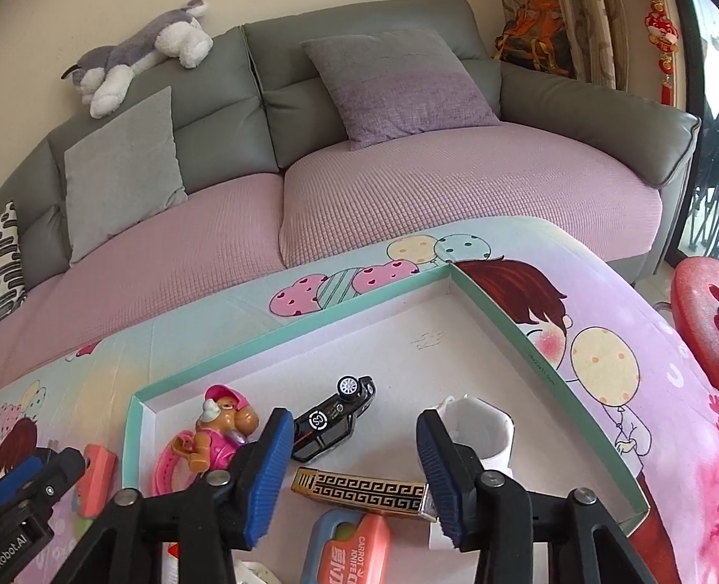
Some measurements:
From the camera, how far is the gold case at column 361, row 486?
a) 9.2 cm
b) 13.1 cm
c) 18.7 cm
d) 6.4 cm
b) 13.1 cm
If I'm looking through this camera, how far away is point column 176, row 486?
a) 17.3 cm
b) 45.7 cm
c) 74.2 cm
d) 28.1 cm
a) 17.3 cm
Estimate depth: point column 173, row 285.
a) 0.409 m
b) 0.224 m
a) 0.409 m
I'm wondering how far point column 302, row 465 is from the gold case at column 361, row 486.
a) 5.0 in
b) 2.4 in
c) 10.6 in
b) 2.4 in
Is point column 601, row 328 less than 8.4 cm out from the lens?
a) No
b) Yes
a) No
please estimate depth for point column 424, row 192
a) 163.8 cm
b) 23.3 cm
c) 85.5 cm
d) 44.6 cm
d) 44.6 cm
